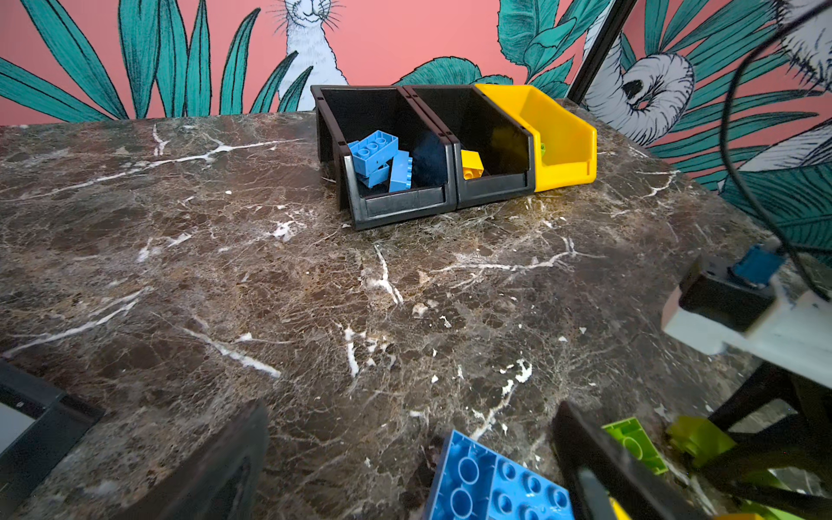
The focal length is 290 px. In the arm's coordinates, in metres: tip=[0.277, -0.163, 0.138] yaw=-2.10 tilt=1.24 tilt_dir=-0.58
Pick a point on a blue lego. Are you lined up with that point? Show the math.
Blue lego: pixel (483, 486)
Where the gripper would land, going straight down: (374, 486)
Gap right in the image ≈ 0.065 m
Gap up in the image ≈ -0.002 m
Image right, in the arm's axes = (cos(yaw), sin(yaw)) = (cos(-2.10), sin(-2.10)) = (-0.505, -0.863)
Image up, in the arm's axes = (-sin(yaw), cos(yaw)) = (0.863, -0.505)
Move = gap right * image right + gap up * image up = 0.065 * (-0.505, -0.863) + (-0.002) * (0.863, -0.505) = (-0.035, -0.055) m
New position = tip + move = (0.277, -0.163) + (-0.035, -0.055) = (0.242, -0.218) m
Distance to move = sqrt((-0.035)^2 + (-0.055)^2) = 0.065 m
Lined up (within 0.02 m)? 0.065 >= 0.02, so no
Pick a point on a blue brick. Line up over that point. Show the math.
Blue brick: pixel (374, 150)
Where the gripper would land, going straight down: (374, 486)
Gap right in the image ≈ -0.025 m
Gap up in the image ≈ 0.289 m
Image right, in the arm's axes = (cos(yaw), sin(yaw)) = (cos(-2.10), sin(-2.10)) = (-0.505, -0.863)
Image up, in the arm's axes = (-sin(yaw), cos(yaw)) = (0.863, -0.505)
Move = gap right * image right + gap up * image up = -0.025 * (-0.505, -0.863) + 0.289 * (0.863, -0.505) = (0.262, -0.124) m
New position = tip + move = (0.277, -0.163) + (0.262, -0.124) = (0.539, -0.287) m
Distance to move = sqrt(0.262^2 + (-0.124)^2) = 0.290 m
Lined up before the move (within 0.02 m)? 0.290 >= 0.02, so no
